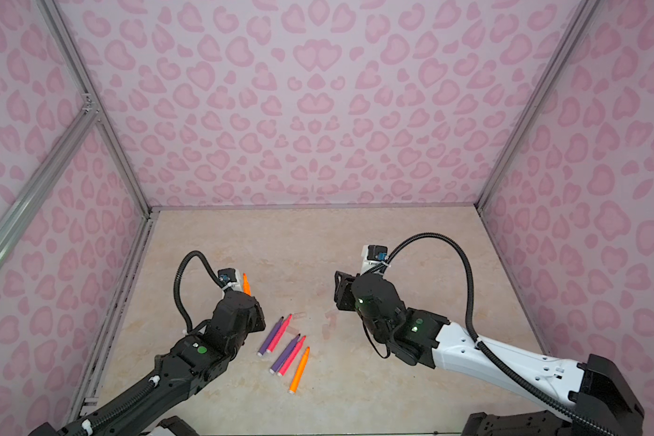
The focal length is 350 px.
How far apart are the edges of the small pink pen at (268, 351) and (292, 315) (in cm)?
11.6
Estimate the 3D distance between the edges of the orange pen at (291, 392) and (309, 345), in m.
0.12
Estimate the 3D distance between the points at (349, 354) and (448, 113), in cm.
72.7
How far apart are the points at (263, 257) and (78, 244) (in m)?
0.50
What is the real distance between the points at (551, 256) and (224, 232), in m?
0.96
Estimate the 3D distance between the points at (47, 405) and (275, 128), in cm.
89.5
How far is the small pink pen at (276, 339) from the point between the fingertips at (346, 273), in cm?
27.2
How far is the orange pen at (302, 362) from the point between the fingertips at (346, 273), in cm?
26.1
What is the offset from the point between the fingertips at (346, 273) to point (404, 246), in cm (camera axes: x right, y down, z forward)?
8.9, -6.6, -13.8
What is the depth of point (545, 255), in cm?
97.4
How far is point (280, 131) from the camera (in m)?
1.04
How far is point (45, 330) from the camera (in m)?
0.80
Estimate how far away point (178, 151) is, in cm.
108.9
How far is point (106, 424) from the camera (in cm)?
45.0
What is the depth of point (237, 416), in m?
0.81
